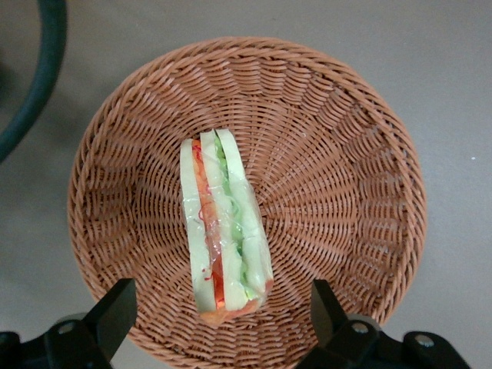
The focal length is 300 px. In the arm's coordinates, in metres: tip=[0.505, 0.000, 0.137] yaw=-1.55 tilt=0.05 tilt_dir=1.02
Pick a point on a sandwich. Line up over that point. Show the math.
Sandwich: pixel (229, 253)
Where the gripper would land: (230, 266)
Offset right in the picture ≈ -0.001 m
Offset up in the picture ≈ 0.007 m
Picture right, in the arm's axes = (cos(yaw), sin(yaw)) = (cos(-1.55), sin(-1.55)) = (0.021, -1.000)
Picture up, in the arm's axes = (-sin(yaw), cos(yaw)) = (1.000, 0.021)
Move = offset right * picture right + offset up * picture up = -0.001 * (0.021, -1.000) + 0.007 * (1.000, 0.021) = (0.007, 0.001) m
New position = tip + move = (0.505, 0.000) + (0.007, 0.001) = (0.512, 0.001) m
Length of the move = sqrt(0.007^2 + 0.001^2) = 0.007 m
Lined up before moving (within 0.02 m)? 0.007 < 0.02, so yes
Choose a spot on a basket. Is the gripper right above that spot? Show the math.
Basket: pixel (328, 154)
Where the gripper would land: (230, 266)
Offset right in the picture ≈ 0.080 m
Offset up in the picture ≈ 0.068 m
Picture right, in the arm's axes = (cos(yaw), sin(yaw)) = (cos(-1.55), sin(-1.55)) = (0.021, -1.000)
Picture up, in the arm's axes = (-sin(yaw), cos(yaw)) = (1.000, 0.021)
Move = offset right * picture right + offset up * picture up = 0.080 * (0.021, -1.000) + 0.068 * (1.000, 0.021) = (0.070, -0.079) m
New position = tip + move = (0.505, 0.000) + (0.070, -0.079) = (0.575, -0.079) m
Length of the move = sqrt(0.070^2 + (-0.079)^2) = 0.106 m
Lined up (within 0.02 m)? 0.106 >= 0.02, so no
